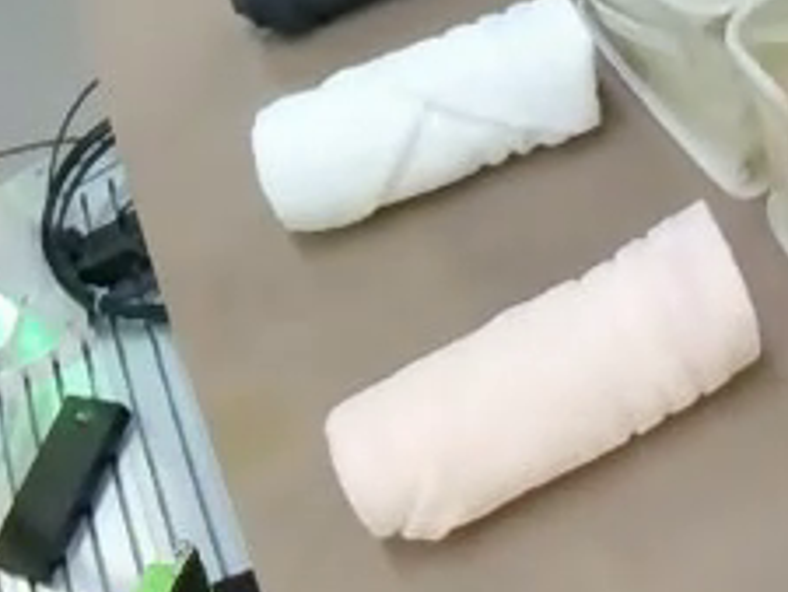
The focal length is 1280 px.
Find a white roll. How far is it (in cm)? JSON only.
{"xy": [401, 124], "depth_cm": 73.2}
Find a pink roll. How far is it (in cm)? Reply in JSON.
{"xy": [586, 366], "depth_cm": 59.1}
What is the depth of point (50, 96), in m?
2.516
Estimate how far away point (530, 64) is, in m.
0.728
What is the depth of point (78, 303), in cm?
100.3
